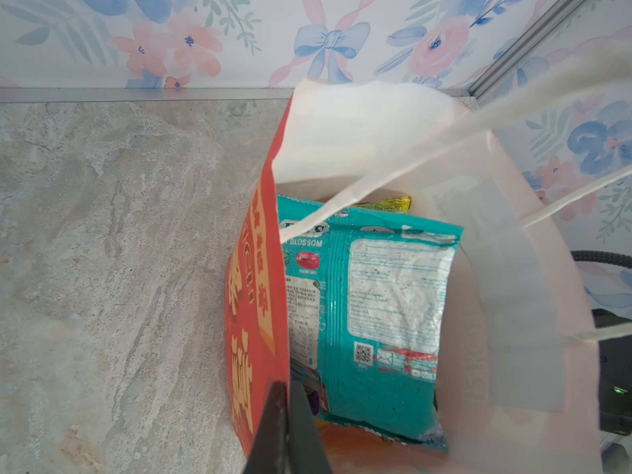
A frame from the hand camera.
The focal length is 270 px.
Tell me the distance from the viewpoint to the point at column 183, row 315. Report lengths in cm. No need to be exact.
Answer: It's about 30 cm away.
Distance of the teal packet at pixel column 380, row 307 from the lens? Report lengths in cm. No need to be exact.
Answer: That's 16 cm.
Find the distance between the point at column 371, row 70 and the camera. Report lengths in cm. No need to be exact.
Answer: Roughly 58 cm.
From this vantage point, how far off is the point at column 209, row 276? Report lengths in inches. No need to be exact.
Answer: Somewhere near 13 in.
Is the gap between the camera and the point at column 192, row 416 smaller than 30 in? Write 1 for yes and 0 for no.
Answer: 1
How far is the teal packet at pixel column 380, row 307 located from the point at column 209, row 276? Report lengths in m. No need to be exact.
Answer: Straight line: 0.24 m.
